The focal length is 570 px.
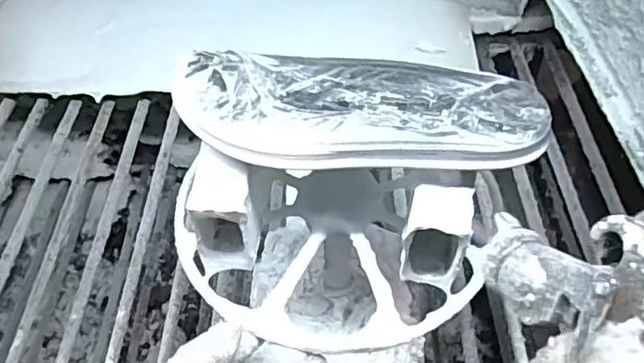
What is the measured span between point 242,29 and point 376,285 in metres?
0.688

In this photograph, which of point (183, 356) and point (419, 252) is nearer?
point (183, 356)

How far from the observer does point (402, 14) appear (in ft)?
3.463

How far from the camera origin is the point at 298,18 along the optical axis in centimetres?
103.3

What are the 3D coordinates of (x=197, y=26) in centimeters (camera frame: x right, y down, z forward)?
(-22.4, -28.0, 103.5)

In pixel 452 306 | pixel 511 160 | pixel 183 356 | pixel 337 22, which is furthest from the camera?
pixel 337 22

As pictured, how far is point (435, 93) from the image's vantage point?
0.399m

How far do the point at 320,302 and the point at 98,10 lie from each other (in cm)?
81.5

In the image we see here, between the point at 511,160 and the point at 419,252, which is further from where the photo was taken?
the point at 419,252

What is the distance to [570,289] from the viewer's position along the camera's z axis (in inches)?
8.97

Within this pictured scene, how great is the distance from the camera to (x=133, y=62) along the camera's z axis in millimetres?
1039

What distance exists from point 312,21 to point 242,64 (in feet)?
2.083

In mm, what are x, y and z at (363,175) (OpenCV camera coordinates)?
(35, -5, 490)

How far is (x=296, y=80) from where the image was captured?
0.416m

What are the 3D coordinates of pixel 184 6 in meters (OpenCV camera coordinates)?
(-0.260, -0.330, 1.086)

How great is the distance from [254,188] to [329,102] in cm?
9.2

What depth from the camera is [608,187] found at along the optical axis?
0.905 metres

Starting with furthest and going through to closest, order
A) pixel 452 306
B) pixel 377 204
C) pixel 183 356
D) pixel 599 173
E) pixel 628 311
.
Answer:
pixel 599 173 > pixel 377 204 > pixel 452 306 > pixel 183 356 > pixel 628 311

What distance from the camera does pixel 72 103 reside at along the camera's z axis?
3.518 feet

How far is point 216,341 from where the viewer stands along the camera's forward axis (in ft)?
1.198

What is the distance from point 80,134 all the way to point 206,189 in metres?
0.747

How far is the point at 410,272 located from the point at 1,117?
0.934 meters
